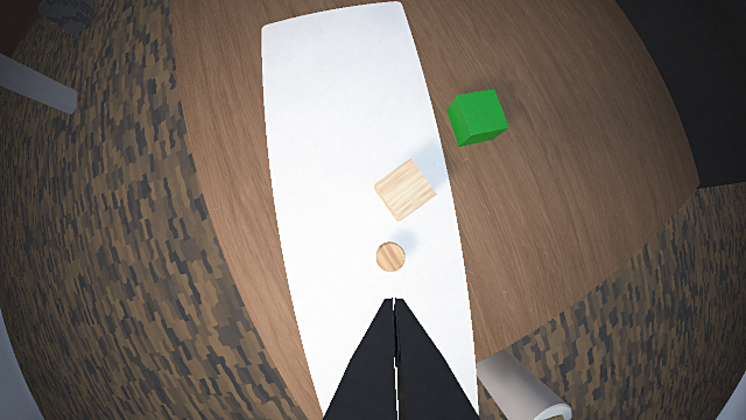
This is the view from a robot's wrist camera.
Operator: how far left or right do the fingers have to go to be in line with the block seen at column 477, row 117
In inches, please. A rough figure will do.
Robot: right: 4
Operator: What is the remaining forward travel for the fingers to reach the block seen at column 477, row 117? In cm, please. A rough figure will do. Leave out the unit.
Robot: 21
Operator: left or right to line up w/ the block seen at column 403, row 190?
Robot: right
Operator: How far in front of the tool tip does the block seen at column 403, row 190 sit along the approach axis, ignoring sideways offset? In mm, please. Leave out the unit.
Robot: 163
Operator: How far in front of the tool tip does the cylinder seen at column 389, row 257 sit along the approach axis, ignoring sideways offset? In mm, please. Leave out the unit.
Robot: 138
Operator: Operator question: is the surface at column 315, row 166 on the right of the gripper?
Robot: no
